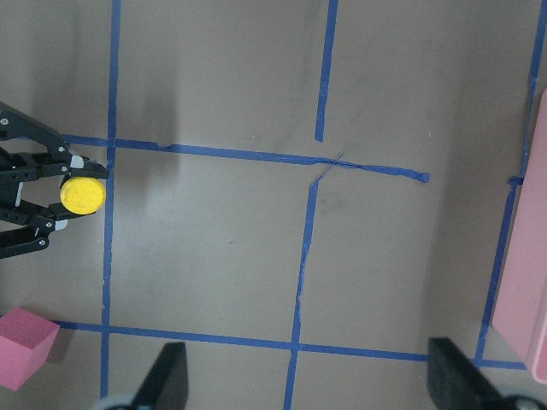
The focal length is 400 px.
sensor-to-spot at <467, 246> distance (millimetres): 483
the spot at <103, 291> distance from viewpoint (millimetres): 497
distance camera to the spot at <382, 272> (millimetres): 489
the spot at <331, 300> distance to camera (millimetres): 495
Euclidean the spot at <401, 72>–the spot at <331, 300> (millimetres): 283
the spot at <401, 72> distance to camera (millimetres): 451
camera-to-spot at <444, 120> distance (millimetres): 459
